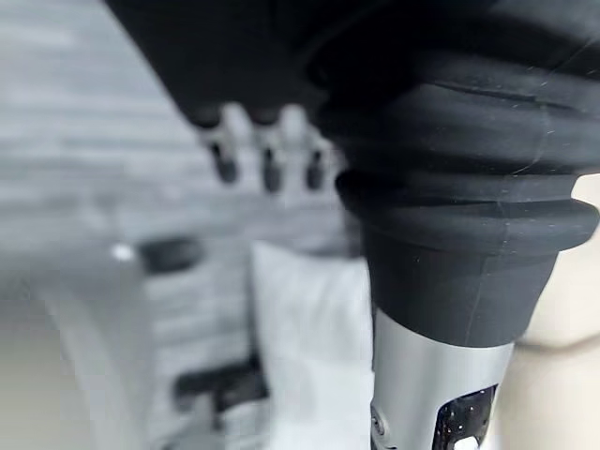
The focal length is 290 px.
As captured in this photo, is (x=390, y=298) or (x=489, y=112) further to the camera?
(x=390, y=298)

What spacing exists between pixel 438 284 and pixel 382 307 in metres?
0.03

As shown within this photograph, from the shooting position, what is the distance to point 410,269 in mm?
98

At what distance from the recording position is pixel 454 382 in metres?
0.11

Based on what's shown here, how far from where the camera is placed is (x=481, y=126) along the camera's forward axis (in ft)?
0.29

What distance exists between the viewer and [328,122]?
0.295ft

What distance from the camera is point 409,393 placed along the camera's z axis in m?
0.12

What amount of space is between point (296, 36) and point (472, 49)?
0.06 metres

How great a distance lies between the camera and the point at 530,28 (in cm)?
8.4

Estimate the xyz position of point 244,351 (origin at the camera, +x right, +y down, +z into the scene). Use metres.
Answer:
(-0.127, 0.223, 0.599)

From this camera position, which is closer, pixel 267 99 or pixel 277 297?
pixel 267 99

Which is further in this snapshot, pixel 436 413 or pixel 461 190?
pixel 436 413

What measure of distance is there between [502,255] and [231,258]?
55.4 cm

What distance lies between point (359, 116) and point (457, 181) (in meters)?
0.03

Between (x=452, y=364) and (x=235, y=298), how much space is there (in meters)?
0.53

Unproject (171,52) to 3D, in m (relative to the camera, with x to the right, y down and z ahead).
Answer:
(-0.037, -0.051, 0.080)

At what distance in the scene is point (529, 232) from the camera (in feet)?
0.26

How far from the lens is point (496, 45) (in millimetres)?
90

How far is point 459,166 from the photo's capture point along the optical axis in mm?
77

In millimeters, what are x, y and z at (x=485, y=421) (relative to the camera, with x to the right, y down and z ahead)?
(88, 89, 146)

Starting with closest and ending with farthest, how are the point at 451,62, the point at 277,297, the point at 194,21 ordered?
the point at 194,21
the point at 451,62
the point at 277,297

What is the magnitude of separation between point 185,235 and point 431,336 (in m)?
0.54

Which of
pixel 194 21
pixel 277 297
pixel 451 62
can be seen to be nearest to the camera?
pixel 194 21
